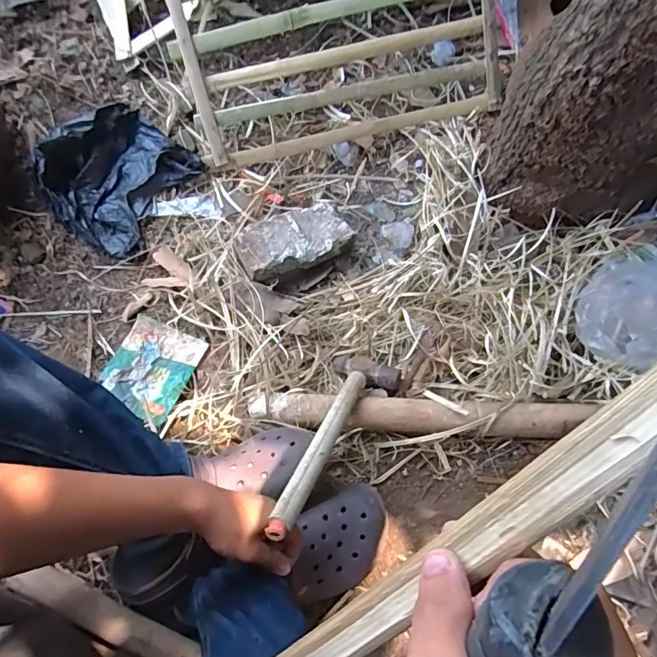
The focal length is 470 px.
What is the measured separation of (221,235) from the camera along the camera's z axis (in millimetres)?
735

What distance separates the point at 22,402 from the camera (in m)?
0.433

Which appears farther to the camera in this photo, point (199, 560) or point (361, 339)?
point (361, 339)

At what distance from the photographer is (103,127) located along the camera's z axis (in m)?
0.744

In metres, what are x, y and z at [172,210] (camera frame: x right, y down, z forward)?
(-0.254, -0.193, 0.764)

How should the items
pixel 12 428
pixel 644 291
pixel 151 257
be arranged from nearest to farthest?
1. pixel 12 428
2. pixel 644 291
3. pixel 151 257

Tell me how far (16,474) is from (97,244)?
46.2 centimetres

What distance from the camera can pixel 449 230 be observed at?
2.286ft

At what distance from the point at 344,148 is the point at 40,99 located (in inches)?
21.49

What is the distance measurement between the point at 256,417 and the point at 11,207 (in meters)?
0.516

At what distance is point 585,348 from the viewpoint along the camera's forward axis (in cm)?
67.5

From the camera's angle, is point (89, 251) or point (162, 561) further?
point (89, 251)

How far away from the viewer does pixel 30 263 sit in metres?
0.726

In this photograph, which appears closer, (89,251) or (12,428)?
(12,428)

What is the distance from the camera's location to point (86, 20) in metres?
0.898

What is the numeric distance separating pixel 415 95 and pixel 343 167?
18.6 cm

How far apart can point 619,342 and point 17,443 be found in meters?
0.730

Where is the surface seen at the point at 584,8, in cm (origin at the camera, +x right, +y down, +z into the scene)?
(25.9, -32.4, 47.5)

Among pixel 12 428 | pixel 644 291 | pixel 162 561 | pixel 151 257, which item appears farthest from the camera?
pixel 151 257

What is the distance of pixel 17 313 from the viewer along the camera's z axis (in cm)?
69.5

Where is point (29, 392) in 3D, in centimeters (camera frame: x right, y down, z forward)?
(-28.2, 6.1, 44.1)

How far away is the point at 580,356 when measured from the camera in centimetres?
67.6

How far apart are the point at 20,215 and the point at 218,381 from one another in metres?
0.436
